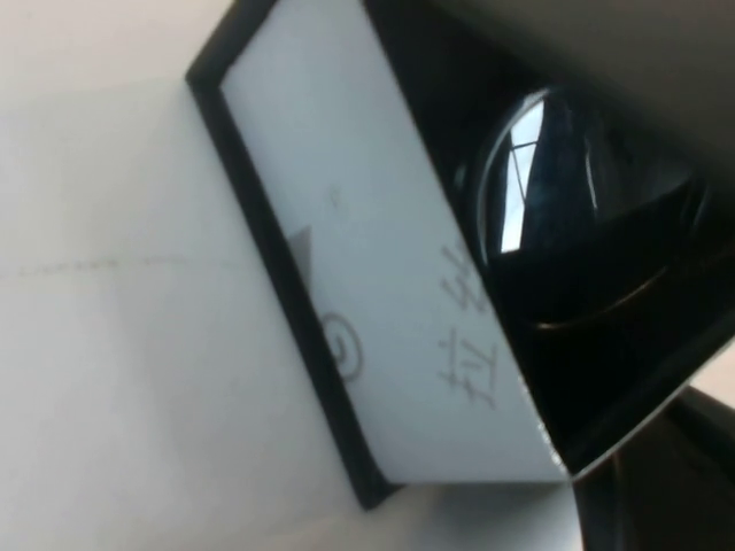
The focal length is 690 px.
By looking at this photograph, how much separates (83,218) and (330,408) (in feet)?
0.13

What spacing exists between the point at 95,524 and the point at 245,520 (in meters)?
0.02

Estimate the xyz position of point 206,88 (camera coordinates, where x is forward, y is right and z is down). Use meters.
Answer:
(0.093, -0.021, -0.026)

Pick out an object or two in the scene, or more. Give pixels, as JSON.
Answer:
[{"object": "glasses", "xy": [575, 218]}]

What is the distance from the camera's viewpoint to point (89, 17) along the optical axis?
8.9 cm

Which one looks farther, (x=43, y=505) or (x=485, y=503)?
(x=485, y=503)

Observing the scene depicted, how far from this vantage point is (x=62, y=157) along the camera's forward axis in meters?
0.08

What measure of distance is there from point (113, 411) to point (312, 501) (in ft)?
0.09

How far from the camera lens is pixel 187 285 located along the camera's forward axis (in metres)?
0.09

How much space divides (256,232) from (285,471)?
3.1 centimetres

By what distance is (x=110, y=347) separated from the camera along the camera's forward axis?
0.265ft

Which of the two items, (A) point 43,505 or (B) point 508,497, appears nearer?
(A) point 43,505

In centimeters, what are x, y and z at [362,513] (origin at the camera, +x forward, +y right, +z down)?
(9.1, 0.0, 3.0)

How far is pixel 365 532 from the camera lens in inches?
3.57

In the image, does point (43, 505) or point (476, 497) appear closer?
point (43, 505)

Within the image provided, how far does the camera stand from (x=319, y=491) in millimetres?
89

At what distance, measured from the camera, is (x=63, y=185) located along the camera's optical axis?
0.271 feet

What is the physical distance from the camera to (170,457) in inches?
3.18
